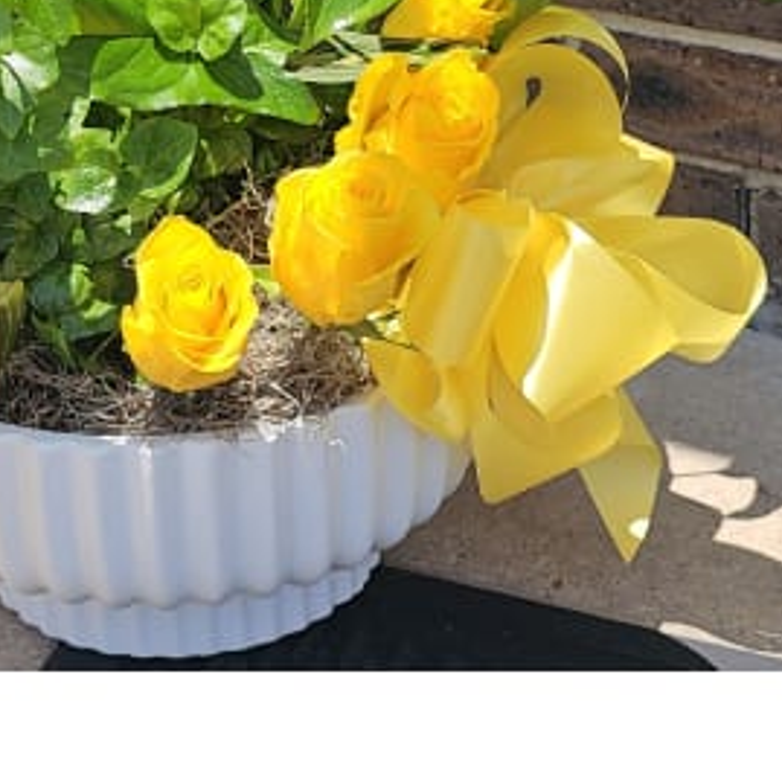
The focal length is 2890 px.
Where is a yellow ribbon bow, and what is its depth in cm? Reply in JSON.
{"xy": [559, 289], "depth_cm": 116.3}
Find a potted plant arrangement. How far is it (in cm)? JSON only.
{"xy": [199, 120], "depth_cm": 120.3}
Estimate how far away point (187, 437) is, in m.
1.160
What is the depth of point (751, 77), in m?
1.508
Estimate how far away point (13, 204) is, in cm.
118.5
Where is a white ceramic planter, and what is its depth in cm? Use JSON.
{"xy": [190, 527], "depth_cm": 117.4}
